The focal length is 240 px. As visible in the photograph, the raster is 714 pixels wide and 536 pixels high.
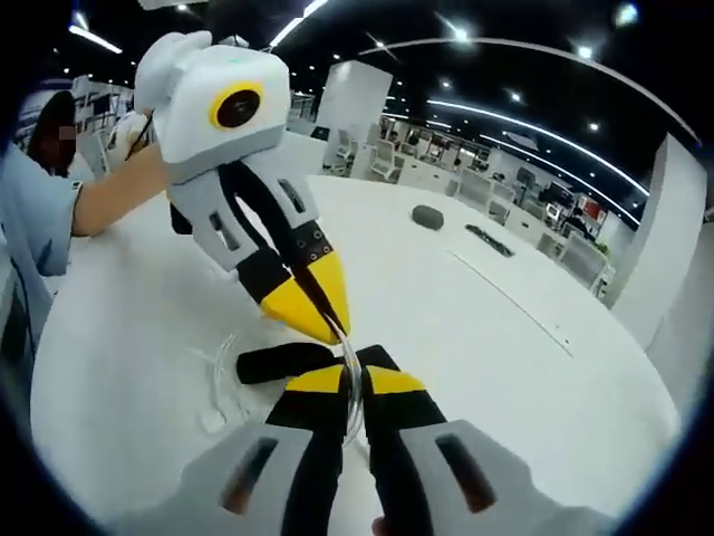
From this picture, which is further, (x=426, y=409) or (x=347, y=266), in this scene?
(x=347, y=266)

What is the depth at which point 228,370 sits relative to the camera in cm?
13.1

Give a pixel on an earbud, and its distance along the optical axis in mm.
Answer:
(212, 421), 97 mm

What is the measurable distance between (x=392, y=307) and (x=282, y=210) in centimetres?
15.1

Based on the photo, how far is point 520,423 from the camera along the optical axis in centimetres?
13.2

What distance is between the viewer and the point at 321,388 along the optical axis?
88 millimetres

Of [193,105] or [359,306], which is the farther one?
[359,306]

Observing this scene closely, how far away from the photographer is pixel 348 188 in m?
0.61

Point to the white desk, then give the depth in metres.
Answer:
(536,369), 0.194 metres

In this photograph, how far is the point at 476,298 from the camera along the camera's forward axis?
292 millimetres

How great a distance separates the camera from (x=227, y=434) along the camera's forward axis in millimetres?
94

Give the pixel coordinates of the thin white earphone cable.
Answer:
(353,374)

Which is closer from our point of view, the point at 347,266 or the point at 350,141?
the point at 347,266

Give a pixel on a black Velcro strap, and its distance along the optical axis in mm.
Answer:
[277, 360], 140 mm

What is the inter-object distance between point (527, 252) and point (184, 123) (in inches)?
33.31

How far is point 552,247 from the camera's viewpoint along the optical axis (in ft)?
5.15

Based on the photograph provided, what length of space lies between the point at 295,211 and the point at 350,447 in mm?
144

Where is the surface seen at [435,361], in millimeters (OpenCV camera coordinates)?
(70, 83, 184)

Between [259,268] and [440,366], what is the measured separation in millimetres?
163

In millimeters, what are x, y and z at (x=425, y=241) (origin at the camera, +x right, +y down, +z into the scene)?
(128, -44, 414)

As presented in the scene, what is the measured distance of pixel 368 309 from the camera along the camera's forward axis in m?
0.22
